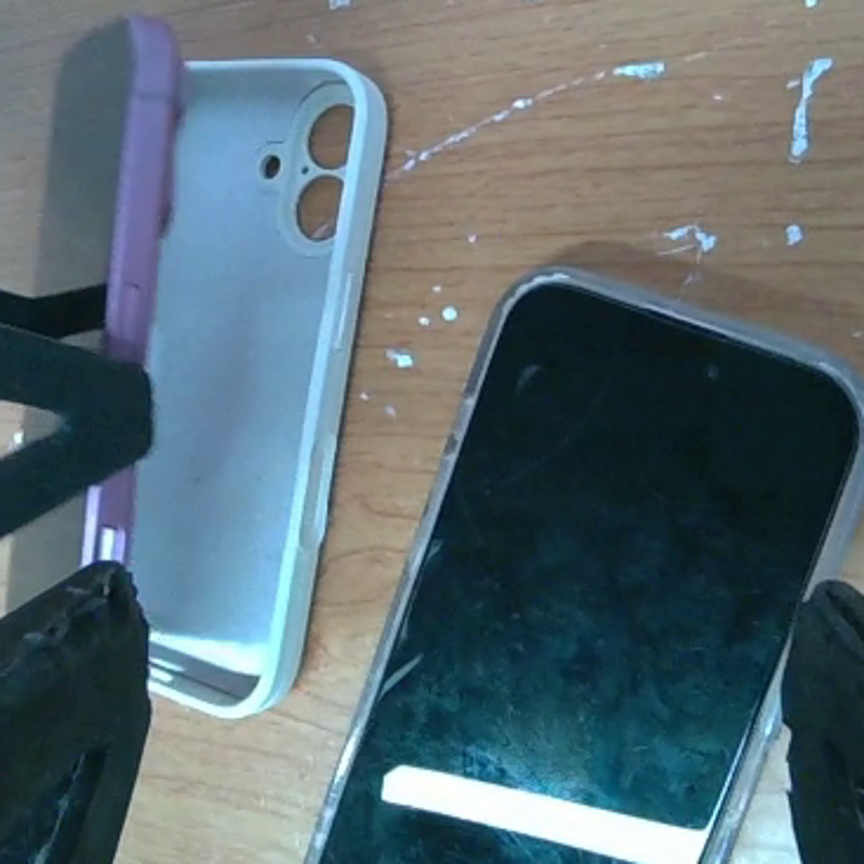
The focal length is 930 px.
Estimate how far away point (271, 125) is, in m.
0.232
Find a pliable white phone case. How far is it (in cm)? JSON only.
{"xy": [257, 300], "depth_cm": 22.8}
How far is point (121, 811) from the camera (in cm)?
8.8
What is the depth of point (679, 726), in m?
0.162
